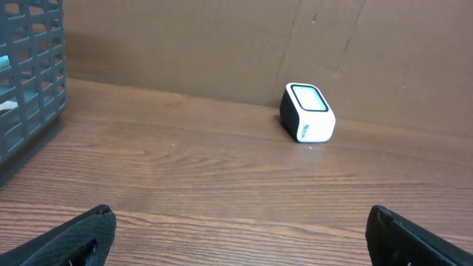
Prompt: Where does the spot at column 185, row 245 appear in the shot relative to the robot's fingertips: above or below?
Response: The spot at column 185, row 245 appears below the robot's fingertips in the shot.

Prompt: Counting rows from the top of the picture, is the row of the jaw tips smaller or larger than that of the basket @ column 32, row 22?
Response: The row number is larger for the jaw tips.

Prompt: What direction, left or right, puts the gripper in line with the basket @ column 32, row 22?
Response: The answer is left.

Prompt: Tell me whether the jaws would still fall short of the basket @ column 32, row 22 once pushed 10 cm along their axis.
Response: Yes

